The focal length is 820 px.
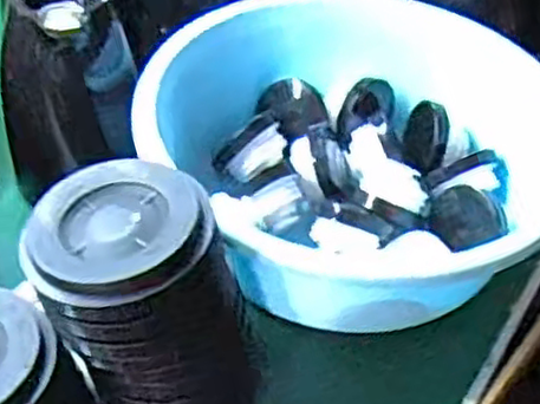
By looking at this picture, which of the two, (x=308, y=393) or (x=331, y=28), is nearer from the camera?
(x=308, y=393)

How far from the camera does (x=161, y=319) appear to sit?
23.94 inches

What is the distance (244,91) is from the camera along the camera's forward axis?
824 millimetres

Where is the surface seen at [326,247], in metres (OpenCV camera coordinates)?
(0.050, 0.040, 0.717)

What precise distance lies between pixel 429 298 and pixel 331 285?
0.262 ft

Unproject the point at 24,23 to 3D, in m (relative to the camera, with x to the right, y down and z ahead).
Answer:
(-0.200, -0.145, 0.684)

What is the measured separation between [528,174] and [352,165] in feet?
0.540

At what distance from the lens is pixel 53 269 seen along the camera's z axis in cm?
50.2

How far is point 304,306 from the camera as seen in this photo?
0.655 metres

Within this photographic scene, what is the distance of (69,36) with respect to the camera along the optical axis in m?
0.690

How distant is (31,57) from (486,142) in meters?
0.432

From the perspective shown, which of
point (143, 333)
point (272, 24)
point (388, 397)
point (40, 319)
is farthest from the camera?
point (272, 24)

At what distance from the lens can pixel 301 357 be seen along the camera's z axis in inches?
26.13

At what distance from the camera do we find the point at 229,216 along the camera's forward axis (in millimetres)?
691

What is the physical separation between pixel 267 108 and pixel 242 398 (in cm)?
31.8

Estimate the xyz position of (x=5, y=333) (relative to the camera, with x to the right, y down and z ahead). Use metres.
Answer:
(-0.168, 0.084, 0.523)

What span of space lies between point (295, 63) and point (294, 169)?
133mm

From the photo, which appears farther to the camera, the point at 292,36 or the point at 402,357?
the point at 292,36

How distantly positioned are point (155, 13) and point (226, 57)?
0.097m

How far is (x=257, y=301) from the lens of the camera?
662mm

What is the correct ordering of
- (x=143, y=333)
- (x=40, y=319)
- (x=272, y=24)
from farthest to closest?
(x=272, y=24), (x=143, y=333), (x=40, y=319)

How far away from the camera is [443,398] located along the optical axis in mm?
693

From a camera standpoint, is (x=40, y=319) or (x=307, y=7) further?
(x=307, y=7)
